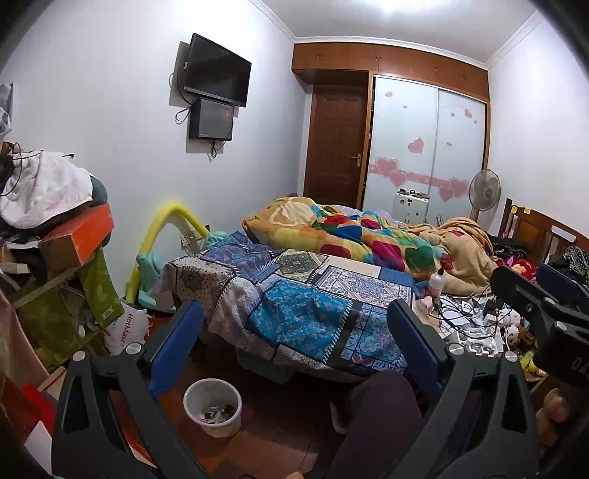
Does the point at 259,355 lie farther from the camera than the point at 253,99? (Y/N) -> N
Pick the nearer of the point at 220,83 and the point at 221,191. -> the point at 220,83
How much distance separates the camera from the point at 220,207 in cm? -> 185 cm
